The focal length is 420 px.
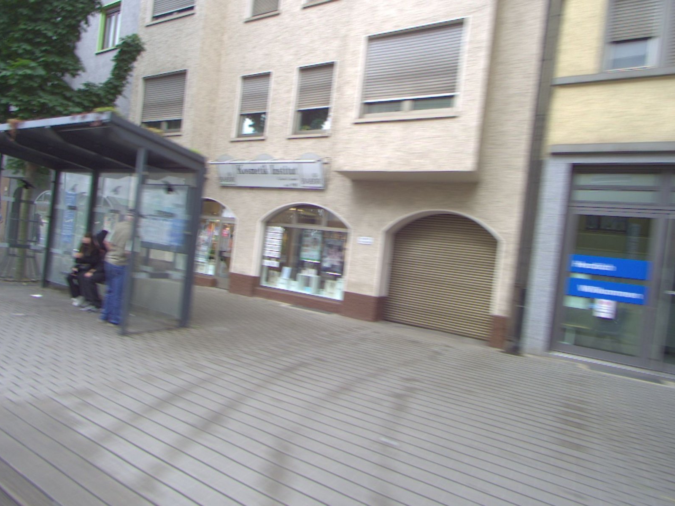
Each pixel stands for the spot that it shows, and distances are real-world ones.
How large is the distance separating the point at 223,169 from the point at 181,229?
5.32 m

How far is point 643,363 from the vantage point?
23.0 ft

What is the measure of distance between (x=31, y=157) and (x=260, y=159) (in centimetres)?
489

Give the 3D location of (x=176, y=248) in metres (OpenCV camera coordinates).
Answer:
(-2.60, -0.07, 6.65)

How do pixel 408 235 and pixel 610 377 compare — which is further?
pixel 408 235

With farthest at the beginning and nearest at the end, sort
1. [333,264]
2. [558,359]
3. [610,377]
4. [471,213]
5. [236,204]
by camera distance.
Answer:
[236,204], [333,264], [471,213], [558,359], [610,377]

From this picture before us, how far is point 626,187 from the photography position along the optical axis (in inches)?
289

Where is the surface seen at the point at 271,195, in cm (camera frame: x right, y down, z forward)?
(-172, -144, 1095)

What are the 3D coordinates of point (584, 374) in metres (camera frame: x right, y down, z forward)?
(3.90, 1.85, 6.64)

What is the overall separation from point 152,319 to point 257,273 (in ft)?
14.3

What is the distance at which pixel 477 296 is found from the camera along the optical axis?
8790mm

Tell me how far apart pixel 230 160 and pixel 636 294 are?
953 cm

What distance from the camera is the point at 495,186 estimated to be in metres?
8.20

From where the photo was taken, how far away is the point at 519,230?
26.1ft

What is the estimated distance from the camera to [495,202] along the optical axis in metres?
8.17

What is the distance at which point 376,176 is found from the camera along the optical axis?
8.99m

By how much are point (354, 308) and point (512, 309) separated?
332 centimetres

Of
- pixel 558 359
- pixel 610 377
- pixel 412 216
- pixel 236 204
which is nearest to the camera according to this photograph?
pixel 610 377

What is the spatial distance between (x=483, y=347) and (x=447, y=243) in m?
2.32

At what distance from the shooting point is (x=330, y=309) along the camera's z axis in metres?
9.99

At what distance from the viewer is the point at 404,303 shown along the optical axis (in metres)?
9.54

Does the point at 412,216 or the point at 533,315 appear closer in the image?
the point at 533,315

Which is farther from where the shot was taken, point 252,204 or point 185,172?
point 252,204
